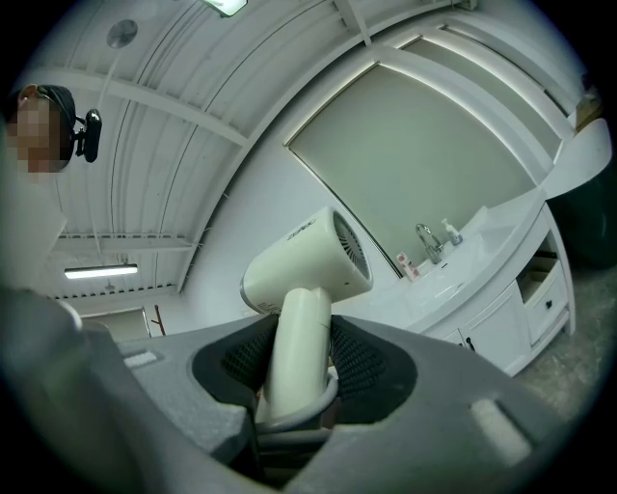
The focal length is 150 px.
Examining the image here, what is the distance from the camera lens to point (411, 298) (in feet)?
2.170

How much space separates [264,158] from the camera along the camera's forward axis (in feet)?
4.665

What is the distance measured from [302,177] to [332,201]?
369 mm

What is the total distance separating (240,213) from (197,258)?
1583 millimetres

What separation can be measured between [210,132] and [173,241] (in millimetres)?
1732

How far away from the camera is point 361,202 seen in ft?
3.581

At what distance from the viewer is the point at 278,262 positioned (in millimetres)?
99

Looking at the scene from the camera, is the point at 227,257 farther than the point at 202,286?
No

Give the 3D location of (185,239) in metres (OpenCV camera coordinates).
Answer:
(-2.041, -0.103, 2.022)

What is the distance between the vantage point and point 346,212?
1016 millimetres

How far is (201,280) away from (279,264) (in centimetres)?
300.3

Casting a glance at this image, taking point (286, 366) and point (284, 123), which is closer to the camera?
point (286, 366)

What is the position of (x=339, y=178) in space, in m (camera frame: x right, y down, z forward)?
(0.278, -0.573, 1.165)

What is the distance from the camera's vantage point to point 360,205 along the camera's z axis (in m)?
1.097

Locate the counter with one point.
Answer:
(463, 275)

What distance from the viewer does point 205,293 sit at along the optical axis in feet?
7.298

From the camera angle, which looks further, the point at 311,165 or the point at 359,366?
the point at 311,165

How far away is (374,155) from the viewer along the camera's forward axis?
1013mm
